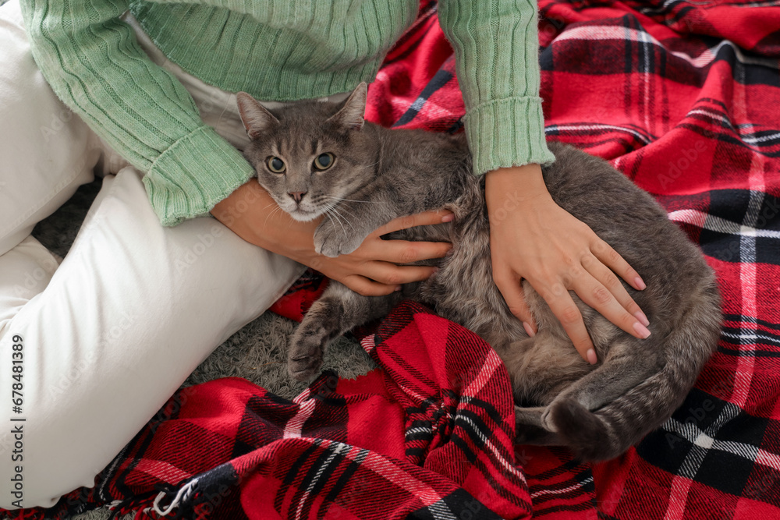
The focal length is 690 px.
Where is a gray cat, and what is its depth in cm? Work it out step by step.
Pixel: (464, 278)
Edges: (238, 103), (694, 380)
Size in the image = √((694 - 238)² + (380 - 103)²) = 534 px
Actual size ≈ 45.0 cm
Depth = focal length × actual size / size in the image = 690 × 45.0 / 534 = 58.1 cm
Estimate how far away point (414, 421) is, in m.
0.548
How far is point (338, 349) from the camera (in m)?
0.628
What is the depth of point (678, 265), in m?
0.553
